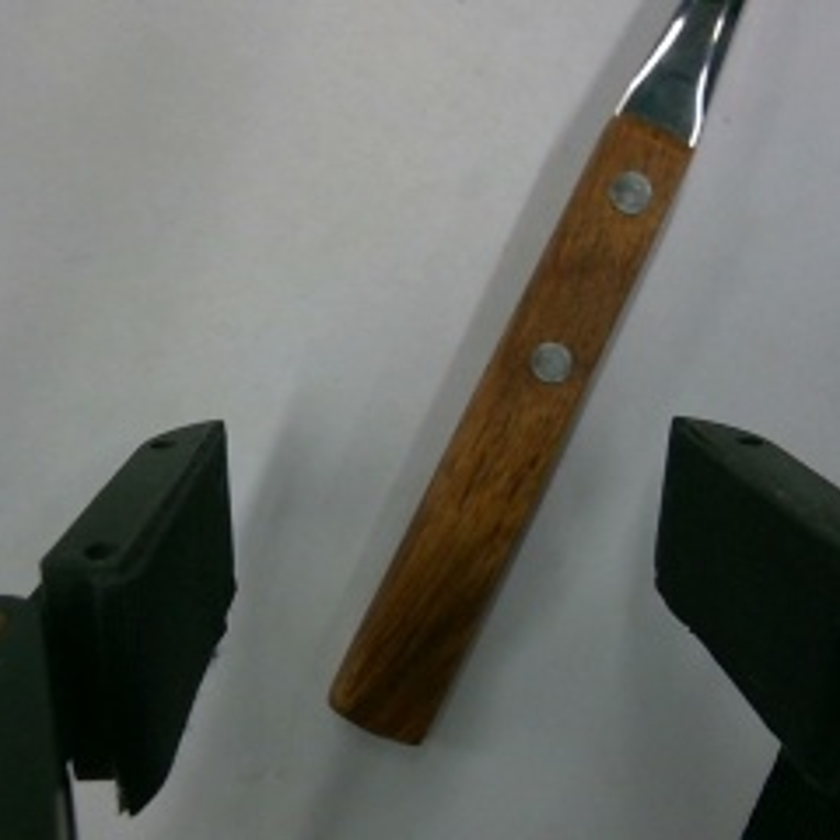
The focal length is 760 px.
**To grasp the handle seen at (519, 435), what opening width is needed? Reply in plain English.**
Best guess: 1.5 cm.

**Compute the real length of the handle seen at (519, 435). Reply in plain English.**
Looks like 10.4 cm.

